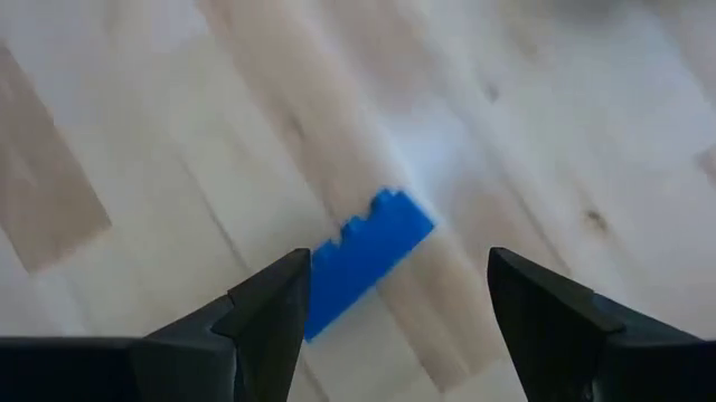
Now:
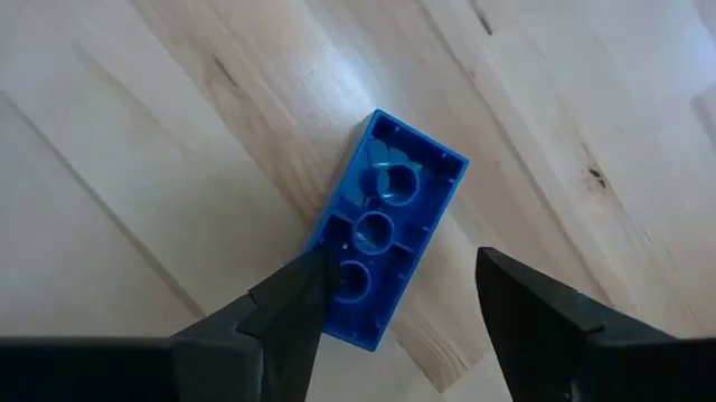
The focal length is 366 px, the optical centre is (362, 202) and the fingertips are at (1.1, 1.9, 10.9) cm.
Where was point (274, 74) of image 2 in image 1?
[331, 129]
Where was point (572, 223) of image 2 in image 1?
[571, 258]
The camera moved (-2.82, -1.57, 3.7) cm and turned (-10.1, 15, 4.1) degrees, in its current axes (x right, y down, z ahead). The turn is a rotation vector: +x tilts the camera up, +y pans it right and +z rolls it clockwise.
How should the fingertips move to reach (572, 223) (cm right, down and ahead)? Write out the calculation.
Same point in image 1: (571, 258)
Lens distortion: small
With the camera's turn undone = (571, 258) rotated by (10.1, -15, -4.1) degrees = (458, 180)
Disparity in x = 458 - 572 = -114 px
Pixels from centre = 458 - 362 = 96 px
Depth = (focal length * move right - pixels from centre * move ahead) / disparity = (366 * (-2.82) - 96 * 3.7) / (-114) = (-1032.12 - 355.2) / (-114) = -1387.32 / (-114) = 12.2 cm
Right of the camera = (x - centre x) * depth / focal length = (572 - 362) * 12.2 / 366 = 7.0 cm
Down from the camera = (y - centre y) * depth / focal length = (223 - 202) * 12.2 / 366 = 0.7 cm
From the fingertips = (right, down, depth) - fingertips = (7.0, 0.7, 12.2) - (1.1, 1.9, 10.9) = (5.9, -1.2, 1.3) cm
Between the fingers? no
